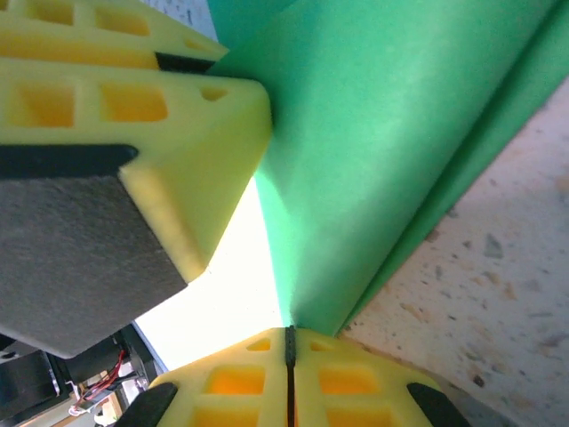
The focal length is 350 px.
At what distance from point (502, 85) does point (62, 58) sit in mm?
70

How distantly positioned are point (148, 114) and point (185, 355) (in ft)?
0.66

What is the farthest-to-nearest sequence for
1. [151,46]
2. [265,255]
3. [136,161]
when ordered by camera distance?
[265,255], [151,46], [136,161]

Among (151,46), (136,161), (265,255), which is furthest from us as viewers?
(265,255)

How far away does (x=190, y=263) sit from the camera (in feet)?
0.21

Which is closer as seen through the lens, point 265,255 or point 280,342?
point 280,342

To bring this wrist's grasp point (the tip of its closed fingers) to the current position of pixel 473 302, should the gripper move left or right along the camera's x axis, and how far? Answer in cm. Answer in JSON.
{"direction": "right", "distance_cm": 2.9}

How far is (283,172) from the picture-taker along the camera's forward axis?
7.8cm

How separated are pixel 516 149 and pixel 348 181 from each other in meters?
0.03

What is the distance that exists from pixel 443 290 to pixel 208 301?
118mm

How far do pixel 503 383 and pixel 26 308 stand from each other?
7.9cm

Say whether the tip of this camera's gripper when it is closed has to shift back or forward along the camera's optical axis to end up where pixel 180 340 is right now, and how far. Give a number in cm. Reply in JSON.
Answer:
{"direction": "forward", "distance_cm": 13.0}

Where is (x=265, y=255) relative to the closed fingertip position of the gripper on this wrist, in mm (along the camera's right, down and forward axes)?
(-8, -23, 12)

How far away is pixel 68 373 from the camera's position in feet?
1.17

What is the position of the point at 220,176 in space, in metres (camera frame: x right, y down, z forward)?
(-0.012, -0.007, 0.062)

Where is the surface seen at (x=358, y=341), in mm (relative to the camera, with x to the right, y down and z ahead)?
(17, 30, 83)

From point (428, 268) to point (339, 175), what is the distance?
0.91 inches

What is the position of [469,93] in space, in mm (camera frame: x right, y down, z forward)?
(24, -16, 45)

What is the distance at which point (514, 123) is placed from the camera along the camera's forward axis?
0.144ft

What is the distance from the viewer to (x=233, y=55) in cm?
7.2

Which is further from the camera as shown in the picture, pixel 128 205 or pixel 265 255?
pixel 265 255

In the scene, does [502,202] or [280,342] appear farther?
[280,342]

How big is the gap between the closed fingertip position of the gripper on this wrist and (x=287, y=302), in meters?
0.01

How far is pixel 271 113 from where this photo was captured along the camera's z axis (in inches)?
2.90

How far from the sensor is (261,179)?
0.282 feet

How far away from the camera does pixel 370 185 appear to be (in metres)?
0.06

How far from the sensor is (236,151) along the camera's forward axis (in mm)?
65
